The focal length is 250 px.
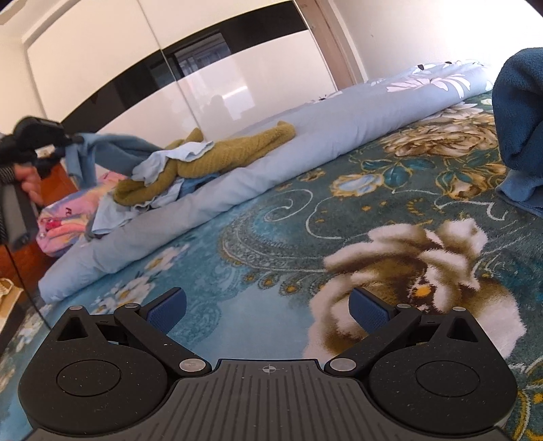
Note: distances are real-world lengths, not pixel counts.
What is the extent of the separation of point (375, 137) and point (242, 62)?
1.49 metres

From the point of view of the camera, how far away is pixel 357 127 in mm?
408

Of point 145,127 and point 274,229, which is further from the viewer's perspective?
point 145,127

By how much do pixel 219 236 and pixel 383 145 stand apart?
311 mm

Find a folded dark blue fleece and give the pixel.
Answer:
(519, 112)

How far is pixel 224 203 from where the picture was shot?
0.43m

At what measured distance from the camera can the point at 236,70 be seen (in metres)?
1.48

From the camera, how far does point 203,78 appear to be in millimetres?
1470

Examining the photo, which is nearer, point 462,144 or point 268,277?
point 268,277

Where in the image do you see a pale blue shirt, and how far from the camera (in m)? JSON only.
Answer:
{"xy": [150, 168], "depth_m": 0.436}

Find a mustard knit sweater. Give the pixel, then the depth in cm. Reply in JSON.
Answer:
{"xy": [217, 153], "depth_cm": 44.3}

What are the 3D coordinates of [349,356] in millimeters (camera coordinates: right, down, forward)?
(22, 34, 61)

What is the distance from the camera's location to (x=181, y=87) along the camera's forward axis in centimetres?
147.0

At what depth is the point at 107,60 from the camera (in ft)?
4.07

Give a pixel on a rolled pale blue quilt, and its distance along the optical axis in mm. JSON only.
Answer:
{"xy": [305, 132], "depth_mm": 460}

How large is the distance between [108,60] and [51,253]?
1.40 m

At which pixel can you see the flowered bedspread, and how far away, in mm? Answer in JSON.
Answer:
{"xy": [373, 210], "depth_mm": 246}

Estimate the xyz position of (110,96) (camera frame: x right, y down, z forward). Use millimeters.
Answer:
(-1136, -983, 1374)

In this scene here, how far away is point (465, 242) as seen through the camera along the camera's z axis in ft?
0.50

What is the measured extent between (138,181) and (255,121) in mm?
1398

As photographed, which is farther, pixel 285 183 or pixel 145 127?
pixel 145 127

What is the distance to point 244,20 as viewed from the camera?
131.6 centimetres
